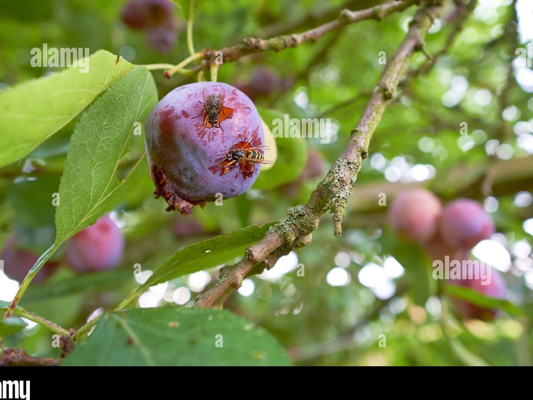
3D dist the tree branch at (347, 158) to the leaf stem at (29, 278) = 10.9 cm.
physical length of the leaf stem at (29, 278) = 2.8 cm.
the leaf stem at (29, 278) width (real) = 0.2 cm.
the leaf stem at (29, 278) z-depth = 21.6 cm.
